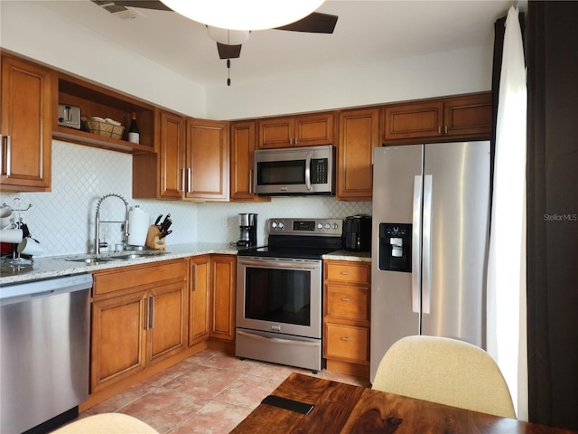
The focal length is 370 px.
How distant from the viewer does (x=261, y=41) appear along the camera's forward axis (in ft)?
8.68

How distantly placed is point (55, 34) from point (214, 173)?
5.30 feet

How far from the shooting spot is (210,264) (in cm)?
334

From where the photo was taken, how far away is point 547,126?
1.40 m

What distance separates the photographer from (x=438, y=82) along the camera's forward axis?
2832 millimetres

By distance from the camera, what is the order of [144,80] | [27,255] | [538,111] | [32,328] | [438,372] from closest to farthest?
[438,372], [538,111], [32,328], [27,255], [144,80]

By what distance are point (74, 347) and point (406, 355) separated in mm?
1921

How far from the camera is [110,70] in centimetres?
270

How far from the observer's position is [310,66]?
3.11 m

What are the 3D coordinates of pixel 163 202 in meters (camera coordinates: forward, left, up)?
(3.66, 1.24, 0.14)

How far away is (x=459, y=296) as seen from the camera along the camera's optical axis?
7.79 feet

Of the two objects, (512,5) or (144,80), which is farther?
(144,80)

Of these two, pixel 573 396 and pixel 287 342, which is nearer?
pixel 573 396

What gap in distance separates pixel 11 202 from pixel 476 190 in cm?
302

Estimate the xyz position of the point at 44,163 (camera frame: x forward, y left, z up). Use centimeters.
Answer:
(229, 152, 33)

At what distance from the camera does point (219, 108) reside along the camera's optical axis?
364cm

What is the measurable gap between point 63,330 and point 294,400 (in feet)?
5.63

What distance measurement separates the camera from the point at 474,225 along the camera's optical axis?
2342 millimetres

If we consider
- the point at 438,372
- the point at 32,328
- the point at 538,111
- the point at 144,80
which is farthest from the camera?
the point at 144,80

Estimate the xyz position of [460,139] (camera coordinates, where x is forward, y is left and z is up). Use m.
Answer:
(2.85, -1.32, 0.60)

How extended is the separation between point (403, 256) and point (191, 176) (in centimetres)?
204

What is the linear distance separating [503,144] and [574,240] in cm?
88

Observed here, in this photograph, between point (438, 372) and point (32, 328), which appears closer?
point (438, 372)
